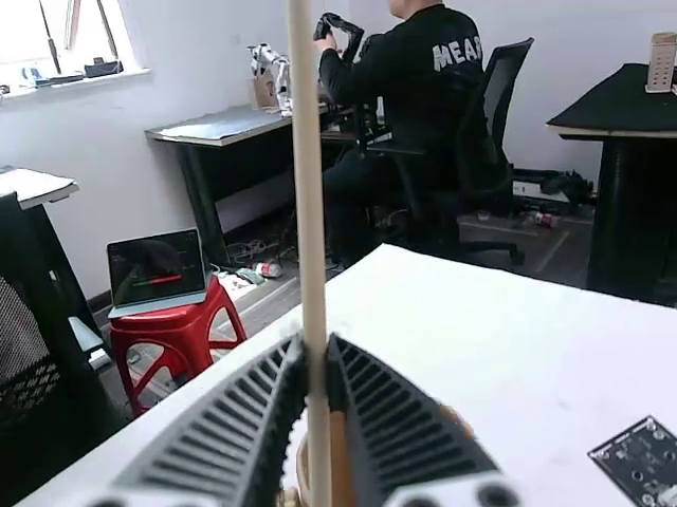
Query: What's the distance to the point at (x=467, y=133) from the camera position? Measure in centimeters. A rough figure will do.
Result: 138cm
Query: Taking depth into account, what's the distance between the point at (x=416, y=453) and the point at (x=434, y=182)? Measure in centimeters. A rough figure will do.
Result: 142cm
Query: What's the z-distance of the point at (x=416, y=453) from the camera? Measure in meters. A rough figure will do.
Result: 0.09m
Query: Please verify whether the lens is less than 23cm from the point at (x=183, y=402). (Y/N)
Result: N
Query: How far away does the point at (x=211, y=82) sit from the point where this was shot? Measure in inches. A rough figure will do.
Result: 86in
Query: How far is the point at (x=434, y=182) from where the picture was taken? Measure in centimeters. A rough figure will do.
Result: 146cm
